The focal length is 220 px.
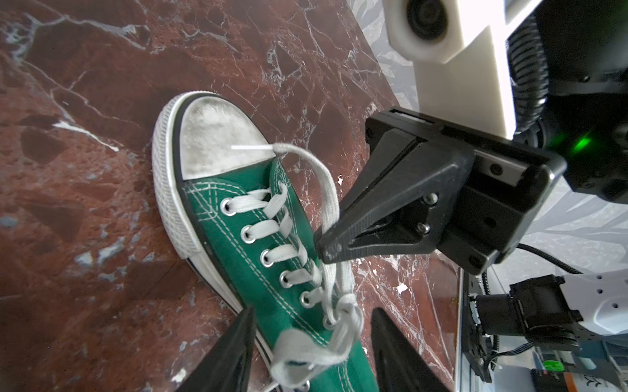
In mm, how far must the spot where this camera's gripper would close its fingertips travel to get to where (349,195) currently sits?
60

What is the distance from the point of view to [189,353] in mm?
122

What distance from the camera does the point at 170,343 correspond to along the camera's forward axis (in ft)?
0.386

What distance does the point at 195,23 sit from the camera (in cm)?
19.9

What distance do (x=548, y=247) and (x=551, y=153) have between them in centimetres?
73.7

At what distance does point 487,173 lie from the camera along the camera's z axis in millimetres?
114

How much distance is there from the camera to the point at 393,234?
13.7 cm

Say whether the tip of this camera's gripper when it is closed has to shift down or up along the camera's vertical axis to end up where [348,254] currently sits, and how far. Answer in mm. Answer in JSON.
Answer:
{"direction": "up", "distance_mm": 21}

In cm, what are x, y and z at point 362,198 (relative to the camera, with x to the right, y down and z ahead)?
(2.6, 0.1, 11.5)

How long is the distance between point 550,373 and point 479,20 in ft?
2.862

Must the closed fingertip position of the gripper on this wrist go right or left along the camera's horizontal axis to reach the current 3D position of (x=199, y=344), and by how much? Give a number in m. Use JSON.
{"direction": "left", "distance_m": 0.064}

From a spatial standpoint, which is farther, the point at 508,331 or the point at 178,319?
the point at 508,331

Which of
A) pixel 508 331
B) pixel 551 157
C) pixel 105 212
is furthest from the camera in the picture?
pixel 508 331

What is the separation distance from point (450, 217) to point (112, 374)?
0.188 metres

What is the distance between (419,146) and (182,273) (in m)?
0.151

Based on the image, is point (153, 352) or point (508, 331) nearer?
point (153, 352)

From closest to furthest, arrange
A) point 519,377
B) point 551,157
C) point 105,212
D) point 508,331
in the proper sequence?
point 551,157
point 105,212
point 508,331
point 519,377

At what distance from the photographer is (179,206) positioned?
0.118 metres

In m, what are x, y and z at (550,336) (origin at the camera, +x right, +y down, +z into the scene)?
(0.346, 0.193, 0.320)

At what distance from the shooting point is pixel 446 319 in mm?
353

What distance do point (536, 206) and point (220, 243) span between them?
155 millimetres

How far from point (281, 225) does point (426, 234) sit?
0.088 metres

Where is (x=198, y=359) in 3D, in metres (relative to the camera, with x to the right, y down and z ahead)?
(-0.064, 0.087, 0.124)

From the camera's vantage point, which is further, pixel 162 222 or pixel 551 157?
pixel 162 222

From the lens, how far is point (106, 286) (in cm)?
10.8

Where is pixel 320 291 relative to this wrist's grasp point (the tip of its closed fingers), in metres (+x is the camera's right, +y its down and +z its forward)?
(0.005, 0.003, 0.038)

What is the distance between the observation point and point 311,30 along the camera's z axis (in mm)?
358
